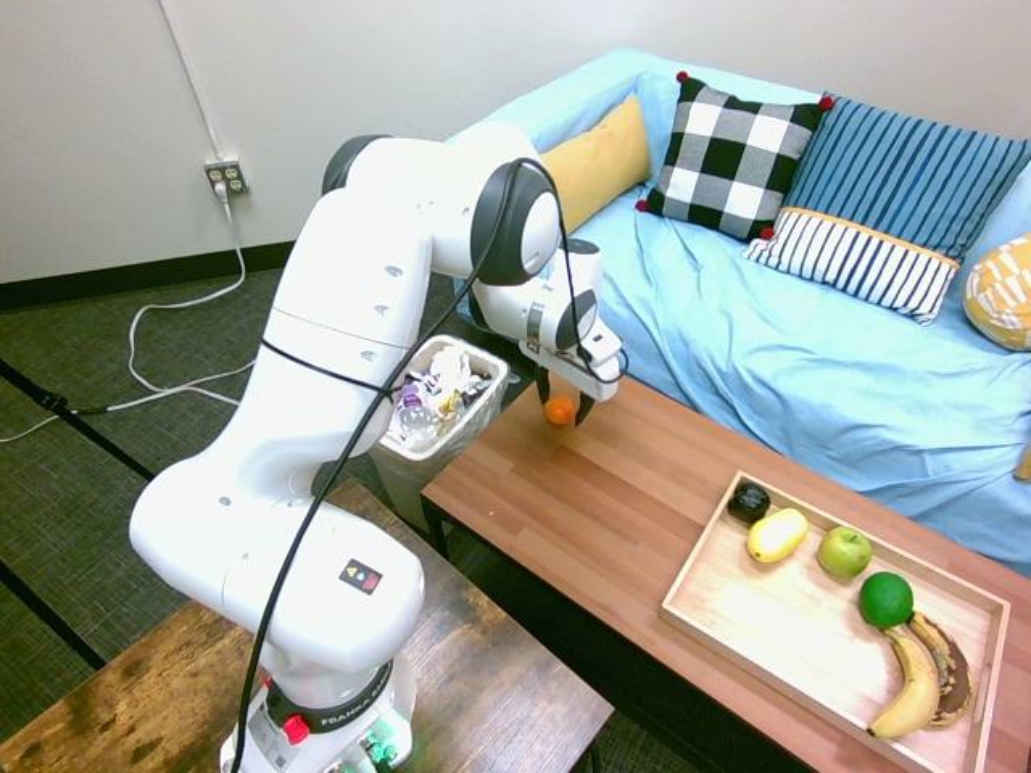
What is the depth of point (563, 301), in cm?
90.8
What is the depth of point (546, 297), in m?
0.916
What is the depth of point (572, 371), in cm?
108.7
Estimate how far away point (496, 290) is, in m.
0.923
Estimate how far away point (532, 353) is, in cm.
114.9
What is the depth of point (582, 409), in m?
1.129
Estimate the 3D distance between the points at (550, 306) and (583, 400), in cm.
25.5
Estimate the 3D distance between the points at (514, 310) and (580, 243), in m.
0.150
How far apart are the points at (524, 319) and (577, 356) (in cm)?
15.0
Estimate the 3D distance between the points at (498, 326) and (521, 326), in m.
0.038
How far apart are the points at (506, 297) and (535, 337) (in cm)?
7.2
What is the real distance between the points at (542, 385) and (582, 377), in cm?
12.7
